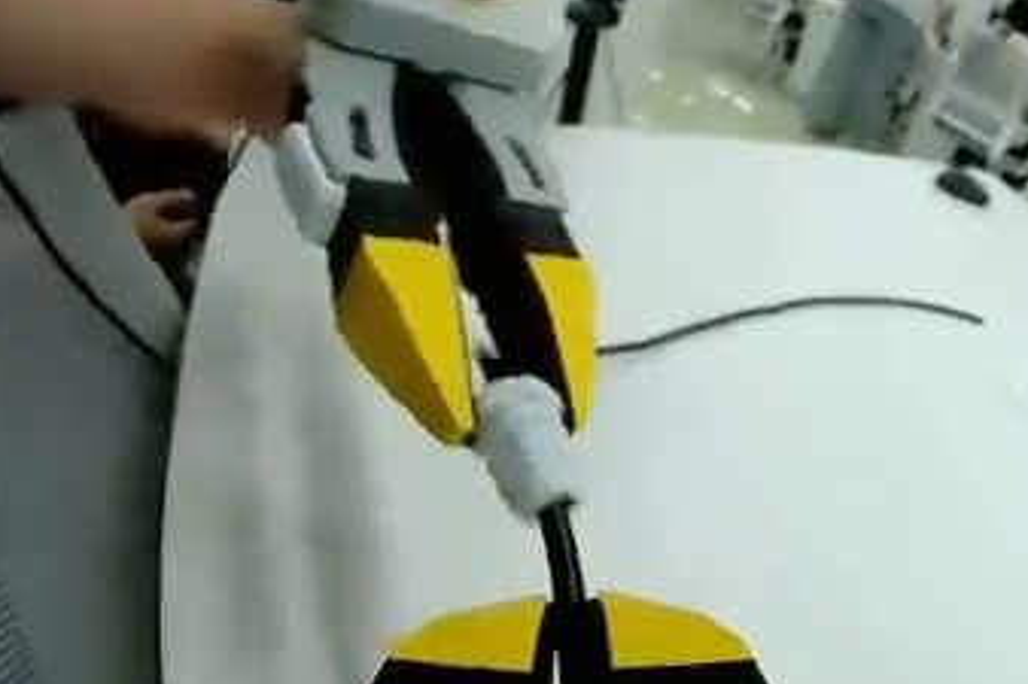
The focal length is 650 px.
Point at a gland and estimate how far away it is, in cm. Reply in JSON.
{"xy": [524, 442], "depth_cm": 12.9}
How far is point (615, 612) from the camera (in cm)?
9.8
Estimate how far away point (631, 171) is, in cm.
61.9
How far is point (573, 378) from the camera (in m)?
0.154
